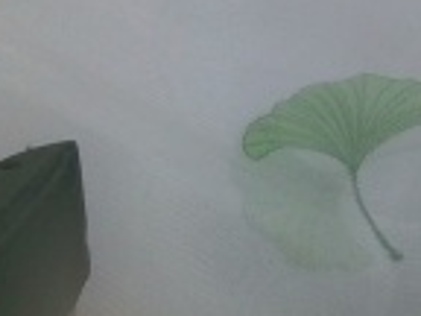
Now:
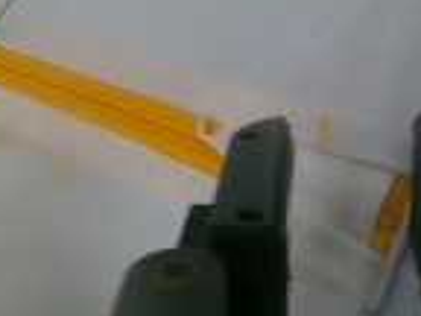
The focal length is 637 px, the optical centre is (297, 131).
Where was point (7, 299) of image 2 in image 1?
out of view
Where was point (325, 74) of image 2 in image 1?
out of view
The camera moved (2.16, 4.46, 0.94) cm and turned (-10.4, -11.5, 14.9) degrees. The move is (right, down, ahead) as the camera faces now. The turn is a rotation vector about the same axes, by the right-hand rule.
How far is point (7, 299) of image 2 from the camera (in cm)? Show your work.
In image 1: out of view, so can't triangulate
Depth ≈ 14.0 cm
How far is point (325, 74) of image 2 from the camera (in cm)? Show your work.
In image 1: out of view, so can't triangulate
Depth ≈ 12.3 cm
